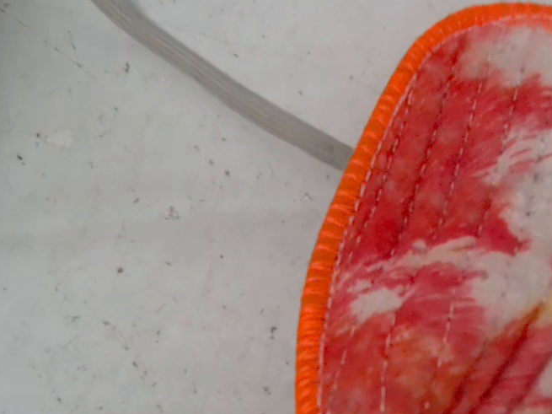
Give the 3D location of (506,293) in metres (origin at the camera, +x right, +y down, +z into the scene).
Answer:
(0.044, 0.015, 0.101)

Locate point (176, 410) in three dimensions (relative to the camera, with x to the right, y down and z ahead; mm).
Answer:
(-24, 48, 145)

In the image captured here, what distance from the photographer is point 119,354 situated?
0.516ft

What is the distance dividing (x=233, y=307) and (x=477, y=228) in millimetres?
67

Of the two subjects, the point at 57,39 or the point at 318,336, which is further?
the point at 57,39

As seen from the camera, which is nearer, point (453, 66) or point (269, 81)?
point (453, 66)

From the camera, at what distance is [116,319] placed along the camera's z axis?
16.1cm

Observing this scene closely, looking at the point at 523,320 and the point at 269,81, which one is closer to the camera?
the point at 523,320

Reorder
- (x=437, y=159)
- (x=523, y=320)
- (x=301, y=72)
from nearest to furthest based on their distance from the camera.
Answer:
(x=523, y=320), (x=437, y=159), (x=301, y=72)

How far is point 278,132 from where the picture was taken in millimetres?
163

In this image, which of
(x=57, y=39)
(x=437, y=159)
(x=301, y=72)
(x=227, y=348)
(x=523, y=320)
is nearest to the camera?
(x=523, y=320)

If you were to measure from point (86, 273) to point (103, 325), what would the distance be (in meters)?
0.02

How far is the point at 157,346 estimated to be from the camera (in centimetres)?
15.4

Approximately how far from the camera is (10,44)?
8.51 inches

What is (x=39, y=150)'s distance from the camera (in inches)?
7.65

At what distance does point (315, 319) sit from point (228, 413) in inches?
1.73

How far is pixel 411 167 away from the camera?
127 mm

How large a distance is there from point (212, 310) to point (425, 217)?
0.06 m

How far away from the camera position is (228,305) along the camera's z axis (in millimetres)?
150

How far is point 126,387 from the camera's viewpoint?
0.502 ft

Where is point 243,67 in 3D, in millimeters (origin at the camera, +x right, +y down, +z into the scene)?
(-7, -36, 176)

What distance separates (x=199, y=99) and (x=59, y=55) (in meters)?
0.06

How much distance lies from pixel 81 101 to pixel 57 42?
0.03m
